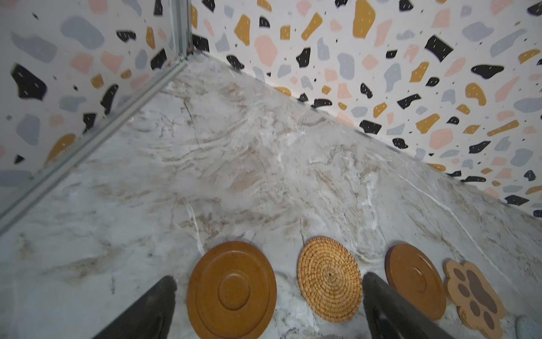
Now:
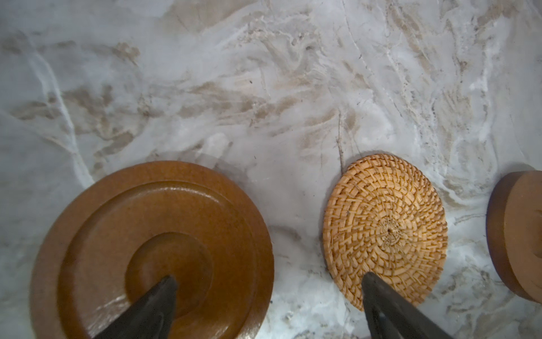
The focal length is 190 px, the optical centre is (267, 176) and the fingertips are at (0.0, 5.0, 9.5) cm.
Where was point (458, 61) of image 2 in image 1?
[353, 193]
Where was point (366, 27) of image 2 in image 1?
[308, 182]
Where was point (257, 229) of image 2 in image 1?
[269, 270]
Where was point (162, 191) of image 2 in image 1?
[231, 252]
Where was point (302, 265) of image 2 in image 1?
[289, 291]
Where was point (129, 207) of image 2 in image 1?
[219, 259]
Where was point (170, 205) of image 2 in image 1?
[234, 259]
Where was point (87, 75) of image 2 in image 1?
[203, 210]
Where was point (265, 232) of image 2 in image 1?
[272, 272]
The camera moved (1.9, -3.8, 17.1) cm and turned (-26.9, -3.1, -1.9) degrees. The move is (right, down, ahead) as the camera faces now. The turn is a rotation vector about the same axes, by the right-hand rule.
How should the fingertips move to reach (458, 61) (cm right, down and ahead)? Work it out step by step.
Match in image 1: (353, 193)
Lens distortion: small
Corrected for the turn = (353, 193) rotated by (26.9, 3.1, 1.9) degrees = (373, 103)
Parallax in x = 373 − 458 = -85 px
Pixels from centre = 373 − 267 = 106 px
Depth = (focal length × move right − pixels from centre × move ahead) / parallax = (190 × 1.9 − 106 × 17.1) / (-85) = (361 − 1812.6) / (-85) = -1451.6 / (-85) = 17.1 cm
Right of the camera ≈ 17.1 cm
Down from the camera ≈ -9.7 cm
Offset = (right, down, depth) − fingertips = (17.1, -9.7, 17.1) − (0.0, 5.0, 9.5) = (17.1, -14.7, 7.6) cm
Would closing now pinch that exact spot? no
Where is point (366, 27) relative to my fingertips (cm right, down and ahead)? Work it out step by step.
Match in image 1: (308, 182)
Lens distortion: small, but non-square pixels can throw off triangulation
Depth ≈ 15.0 cm
Right of the camera ≈ 7.8 cm
Down from the camera ≈ -11.0 cm
Offset = (right, down, depth) − fingertips = (7.8, -11.0, 15.0) − (0.0, 5.0, 9.5) = (7.8, -16.0, 5.5) cm
Would closing now pinch that exact spot? no
